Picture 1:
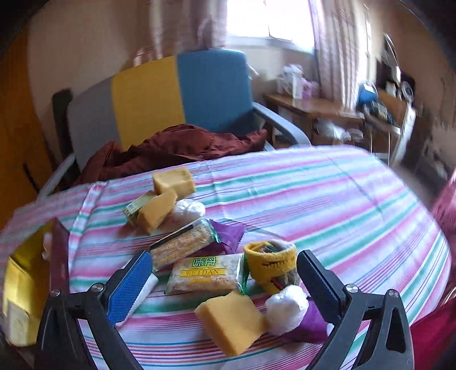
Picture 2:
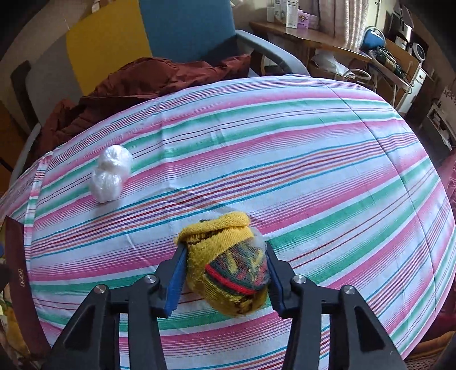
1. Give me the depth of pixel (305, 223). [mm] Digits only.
156
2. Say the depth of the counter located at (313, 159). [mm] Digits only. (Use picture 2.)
185
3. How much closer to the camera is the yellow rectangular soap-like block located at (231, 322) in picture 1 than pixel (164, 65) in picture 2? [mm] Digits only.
176
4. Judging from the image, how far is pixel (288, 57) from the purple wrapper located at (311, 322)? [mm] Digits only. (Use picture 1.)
1481
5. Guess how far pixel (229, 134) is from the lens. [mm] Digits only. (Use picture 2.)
210
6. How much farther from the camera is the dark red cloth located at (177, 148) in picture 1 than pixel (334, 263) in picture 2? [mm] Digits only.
381
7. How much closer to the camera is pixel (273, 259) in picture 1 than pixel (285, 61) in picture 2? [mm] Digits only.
170
